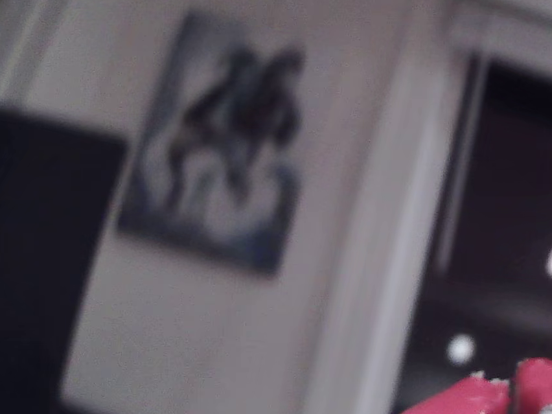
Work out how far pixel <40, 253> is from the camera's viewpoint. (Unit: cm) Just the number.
70.4
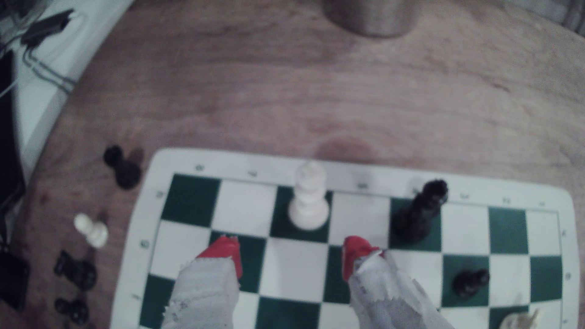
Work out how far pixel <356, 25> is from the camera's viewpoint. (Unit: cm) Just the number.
32.3
